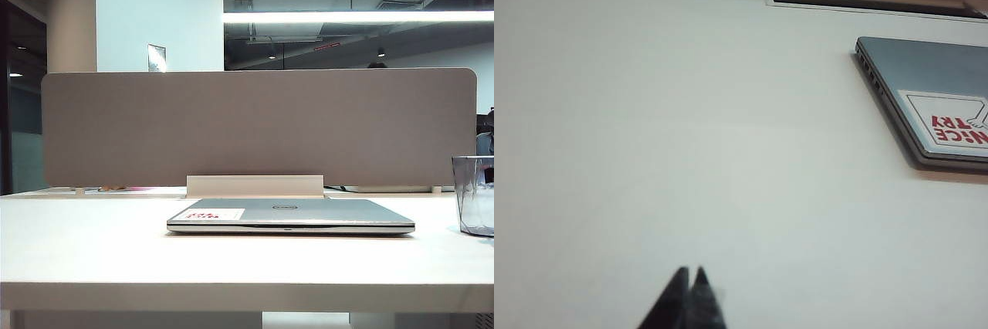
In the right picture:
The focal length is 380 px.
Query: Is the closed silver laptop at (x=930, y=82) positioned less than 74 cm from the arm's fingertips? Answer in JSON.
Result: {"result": true}
